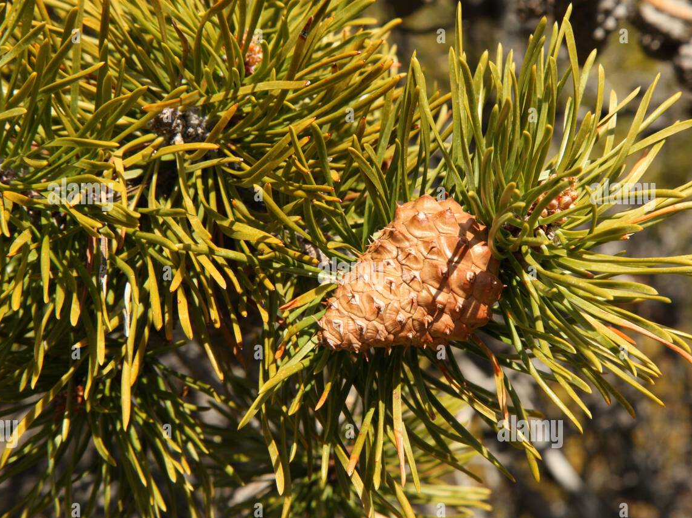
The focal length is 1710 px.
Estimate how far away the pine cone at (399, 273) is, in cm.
36.7
